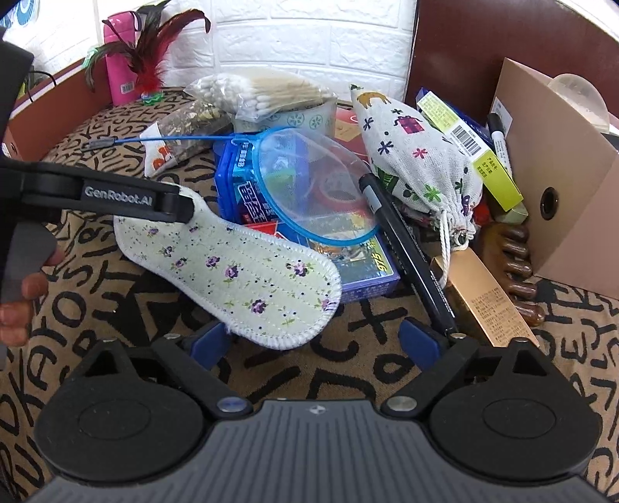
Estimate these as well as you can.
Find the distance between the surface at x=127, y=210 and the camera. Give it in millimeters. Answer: 115 mm.
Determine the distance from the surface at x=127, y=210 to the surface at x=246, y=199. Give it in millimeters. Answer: 75 mm.
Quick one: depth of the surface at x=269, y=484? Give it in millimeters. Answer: 35 mm.
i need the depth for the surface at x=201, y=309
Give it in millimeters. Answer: 160 mm.
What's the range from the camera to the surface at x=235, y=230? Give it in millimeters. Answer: 176 mm.
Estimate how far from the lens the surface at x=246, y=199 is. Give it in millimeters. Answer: 173 mm.
